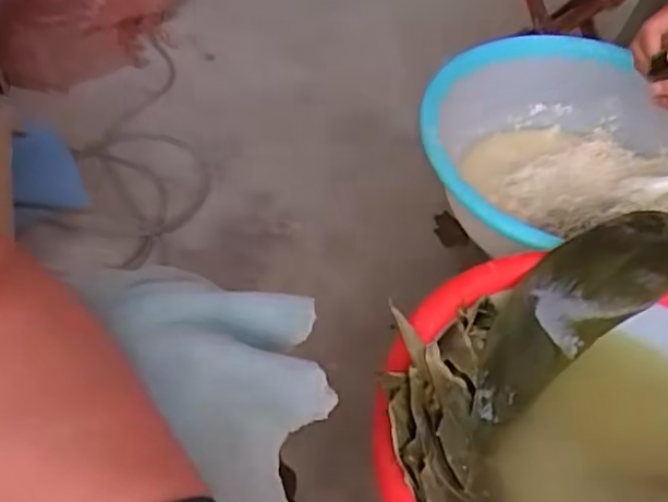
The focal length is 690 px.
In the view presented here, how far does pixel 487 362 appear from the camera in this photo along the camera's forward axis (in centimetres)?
59.9

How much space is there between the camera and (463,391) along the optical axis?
0.590 m

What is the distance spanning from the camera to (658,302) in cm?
61.9

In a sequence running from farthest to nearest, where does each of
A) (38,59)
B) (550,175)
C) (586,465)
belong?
(38,59), (550,175), (586,465)

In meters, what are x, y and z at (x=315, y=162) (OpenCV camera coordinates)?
(-0.032, -0.154, 1.201)

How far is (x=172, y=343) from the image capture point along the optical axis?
36.3cm

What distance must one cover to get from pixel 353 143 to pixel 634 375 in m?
0.777

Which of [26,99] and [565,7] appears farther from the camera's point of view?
[26,99]

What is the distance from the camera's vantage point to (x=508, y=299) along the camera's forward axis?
615 mm

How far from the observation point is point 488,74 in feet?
2.877

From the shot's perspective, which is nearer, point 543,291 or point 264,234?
point 543,291

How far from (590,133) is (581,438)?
18.46 inches

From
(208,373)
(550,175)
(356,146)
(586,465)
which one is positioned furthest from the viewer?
(356,146)

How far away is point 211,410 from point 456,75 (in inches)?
24.38

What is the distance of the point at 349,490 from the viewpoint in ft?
3.188

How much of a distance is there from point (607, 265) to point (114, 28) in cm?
114.6

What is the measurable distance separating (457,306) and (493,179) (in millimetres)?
299

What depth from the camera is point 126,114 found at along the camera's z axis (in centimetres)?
143.5

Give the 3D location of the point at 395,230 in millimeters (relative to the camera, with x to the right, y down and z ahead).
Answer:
(104, -34, 1173)

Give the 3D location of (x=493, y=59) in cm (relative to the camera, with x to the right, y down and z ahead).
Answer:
(20.3, -24.3, 87.7)

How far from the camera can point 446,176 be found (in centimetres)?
74.1

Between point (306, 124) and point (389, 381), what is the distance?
76.1 cm

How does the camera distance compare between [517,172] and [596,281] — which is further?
[517,172]
